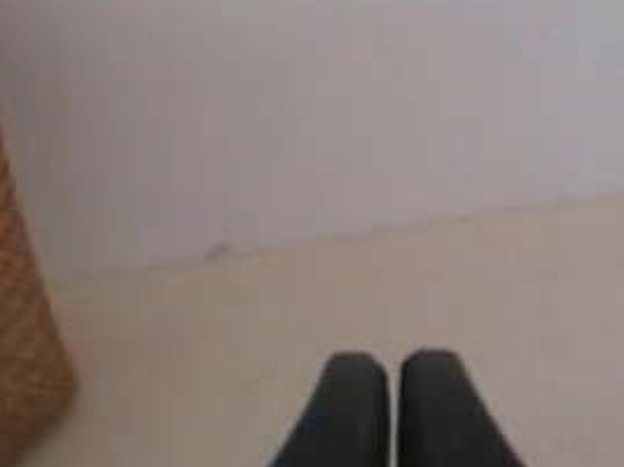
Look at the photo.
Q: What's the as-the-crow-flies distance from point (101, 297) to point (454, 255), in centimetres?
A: 23.4 centimetres
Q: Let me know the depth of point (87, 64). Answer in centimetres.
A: 71.0 centimetres
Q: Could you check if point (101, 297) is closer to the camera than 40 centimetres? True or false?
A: false
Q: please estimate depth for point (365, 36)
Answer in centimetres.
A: 68.0 centimetres
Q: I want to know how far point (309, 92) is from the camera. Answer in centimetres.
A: 70.1 centimetres
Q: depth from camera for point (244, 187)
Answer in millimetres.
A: 738 millimetres
